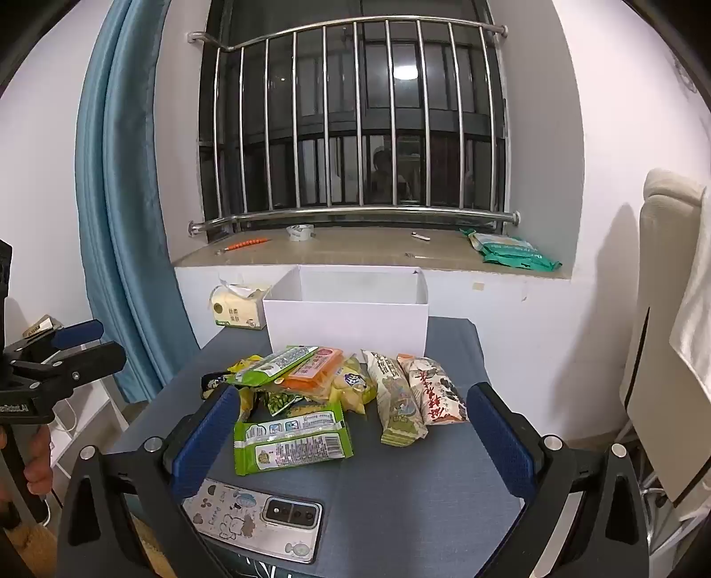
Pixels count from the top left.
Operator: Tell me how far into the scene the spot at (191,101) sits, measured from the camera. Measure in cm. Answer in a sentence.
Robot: That's 70.1 cm.
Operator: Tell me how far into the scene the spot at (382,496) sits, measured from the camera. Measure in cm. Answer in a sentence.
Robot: That's 25.4 cm.
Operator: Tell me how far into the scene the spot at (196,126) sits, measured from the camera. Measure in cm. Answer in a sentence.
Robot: That's 78.2 cm.
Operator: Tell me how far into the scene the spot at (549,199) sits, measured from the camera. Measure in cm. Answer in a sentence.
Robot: That's 61.2 cm.
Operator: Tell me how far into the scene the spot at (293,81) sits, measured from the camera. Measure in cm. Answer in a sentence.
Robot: That's 79.8 cm.
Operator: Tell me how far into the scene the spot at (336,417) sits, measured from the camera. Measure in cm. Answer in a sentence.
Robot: That's 32.7 cm.
